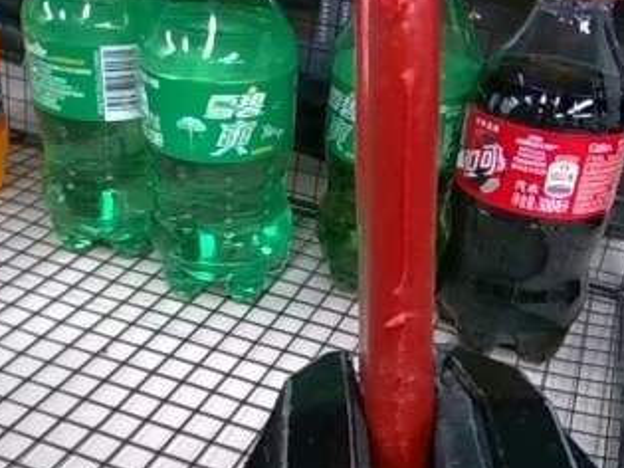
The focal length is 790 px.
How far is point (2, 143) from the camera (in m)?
0.409
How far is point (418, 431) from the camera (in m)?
0.075
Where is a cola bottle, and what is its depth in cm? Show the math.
Location: (549, 119)
Endpoints: (467, 121), (621, 165)
Apparent span = sqrt((621 - 467)^2 + (165 - 121)^2) = 160 px
Real span: about 6.1 cm
Depth = focal length * real span / apparent span = 790 * 6.1 / 160 = 30.1 cm
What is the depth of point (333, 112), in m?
0.339
